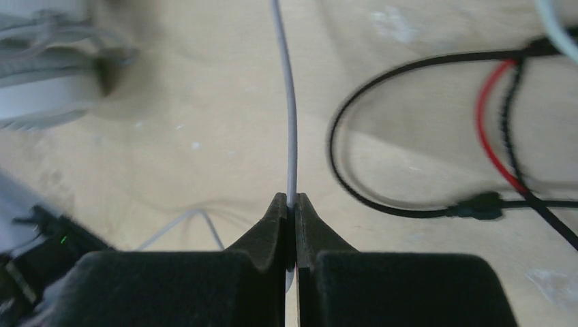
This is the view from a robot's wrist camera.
Input: the depth at point (564, 48)?
Output: About 0.126 m.
Input: Please report the distance between the lens and point (217, 30).
Output: About 0.201 m.
Input: Calculate the distance from point (564, 48) to point (525, 28).
Output: About 0.018 m.
Input: Which is closer: point (372, 193), point (149, 50)?
Output: Point (372, 193).
Input: Depth estimate for point (345, 153), please.
Output: About 0.195 m.
Input: camera to point (525, 28) distance pls
Output: About 0.129 m.
